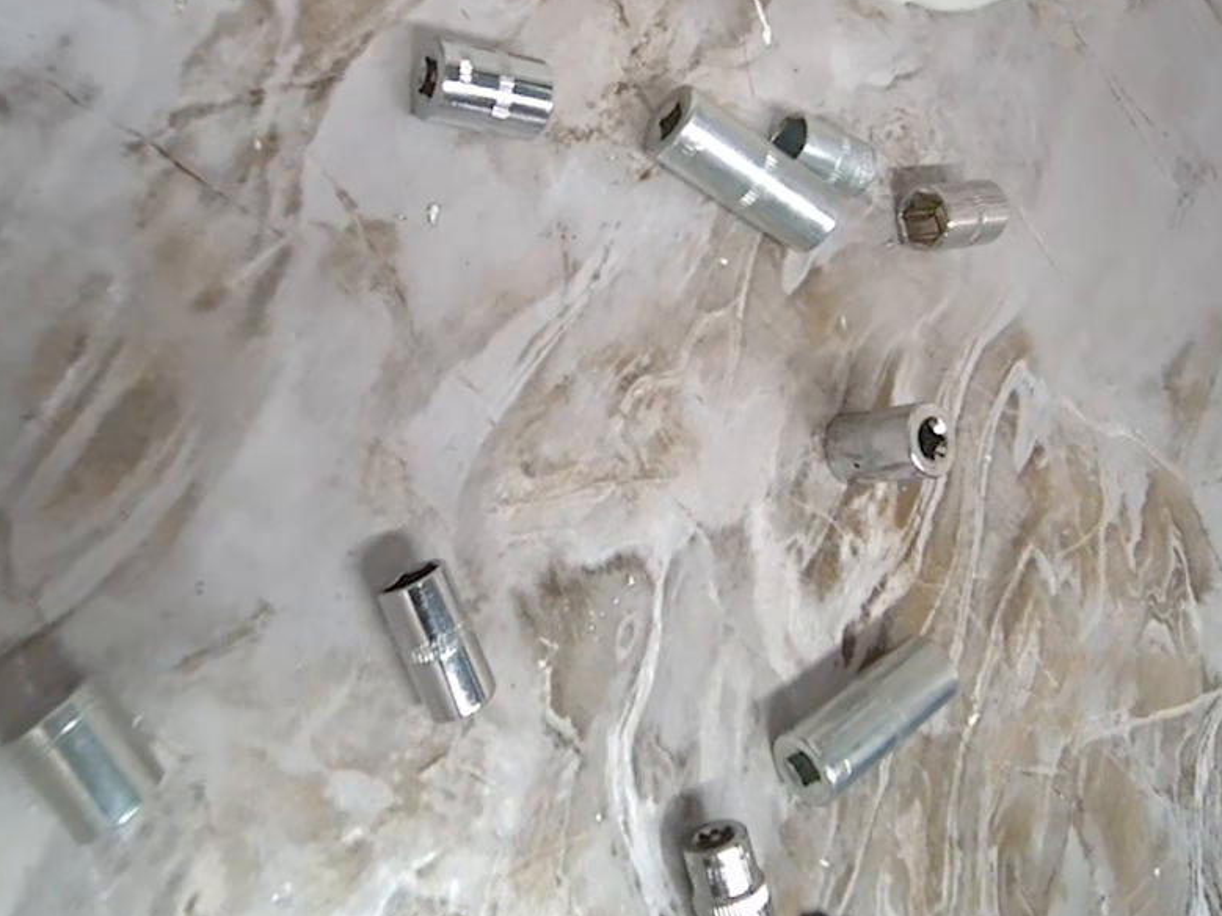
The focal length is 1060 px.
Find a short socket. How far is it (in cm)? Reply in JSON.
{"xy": [885, 446], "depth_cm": 24.5}
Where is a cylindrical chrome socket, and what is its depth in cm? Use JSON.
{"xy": [896, 694], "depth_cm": 24.3}
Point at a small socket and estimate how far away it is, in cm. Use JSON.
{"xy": [959, 210], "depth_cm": 27.4}
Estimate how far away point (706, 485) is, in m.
0.240
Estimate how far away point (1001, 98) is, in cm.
31.4
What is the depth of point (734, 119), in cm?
23.7
